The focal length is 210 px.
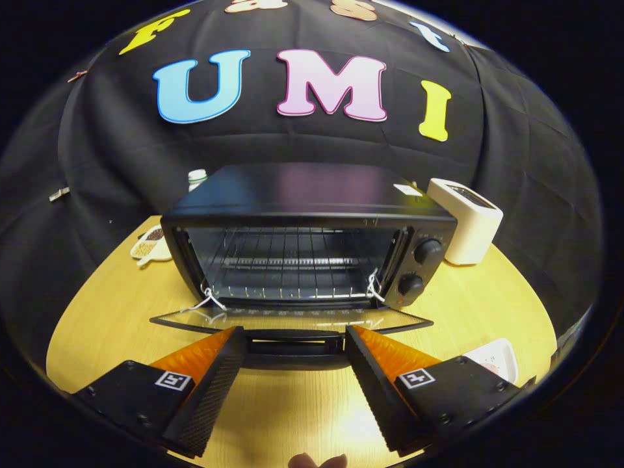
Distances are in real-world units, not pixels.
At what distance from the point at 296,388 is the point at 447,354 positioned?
0.738 ft

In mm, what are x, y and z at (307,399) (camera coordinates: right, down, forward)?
(-1, 225, 178)

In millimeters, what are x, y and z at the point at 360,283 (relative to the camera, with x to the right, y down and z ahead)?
(71, 81, 297)

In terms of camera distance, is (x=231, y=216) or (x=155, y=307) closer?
(x=231, y=216)

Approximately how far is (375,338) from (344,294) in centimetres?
16.1

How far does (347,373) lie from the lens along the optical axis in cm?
21.0

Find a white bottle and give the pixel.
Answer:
(197,176)

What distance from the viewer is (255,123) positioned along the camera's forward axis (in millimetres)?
568

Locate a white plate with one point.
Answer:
[494, 357]

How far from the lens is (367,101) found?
57.0cm

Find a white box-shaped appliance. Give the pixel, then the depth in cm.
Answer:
(465, 221), 36.6 cm

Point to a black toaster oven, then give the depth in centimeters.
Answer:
(305, 215), 18.1 centimeters

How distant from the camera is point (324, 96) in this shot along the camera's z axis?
0.546 m

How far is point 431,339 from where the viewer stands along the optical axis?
0.249 metres

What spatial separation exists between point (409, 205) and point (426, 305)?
0.217 metres

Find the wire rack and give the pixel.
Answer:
(292, 268)

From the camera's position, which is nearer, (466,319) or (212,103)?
(466,319)

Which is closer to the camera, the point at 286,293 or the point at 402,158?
the point at 286,293

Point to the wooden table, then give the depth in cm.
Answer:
(123, 312), 24.3 cm

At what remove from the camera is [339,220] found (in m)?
0.185

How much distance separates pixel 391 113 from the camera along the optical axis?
601 millimetres

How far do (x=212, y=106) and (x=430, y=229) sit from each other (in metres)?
0.700

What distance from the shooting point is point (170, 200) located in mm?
658
